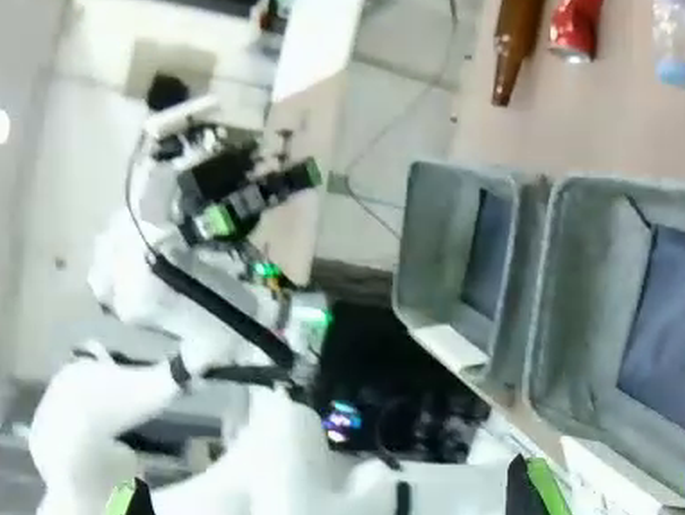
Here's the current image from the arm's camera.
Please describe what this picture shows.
A white robot arm with black and green parts is beside a table that holds two grey bins, a brown bottle and a red can, seen at a tilted angle.
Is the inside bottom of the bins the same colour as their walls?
No, each bin has a darker bluish patch at the bottom and greyer walls.
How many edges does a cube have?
12 edges
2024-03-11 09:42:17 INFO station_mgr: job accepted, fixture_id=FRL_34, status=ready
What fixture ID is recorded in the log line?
FRL_34
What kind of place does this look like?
A robotics lab or workshop
The red dented can near (576, 0) closer than 0.4m to the lens?
No
